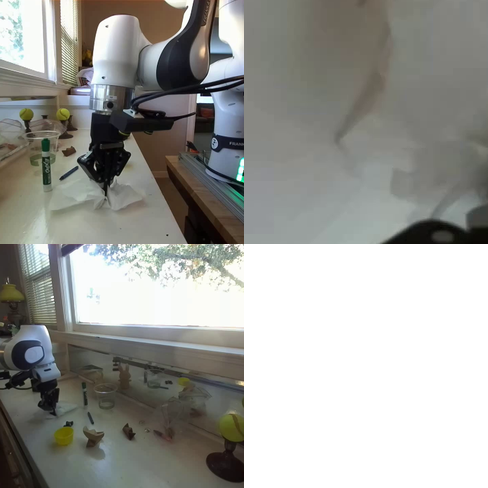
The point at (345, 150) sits 16.9 cm from the camera.
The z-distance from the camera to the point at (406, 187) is 17.4 cm.
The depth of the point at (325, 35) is 15.7 cm.
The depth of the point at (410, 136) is 16.9 cm.
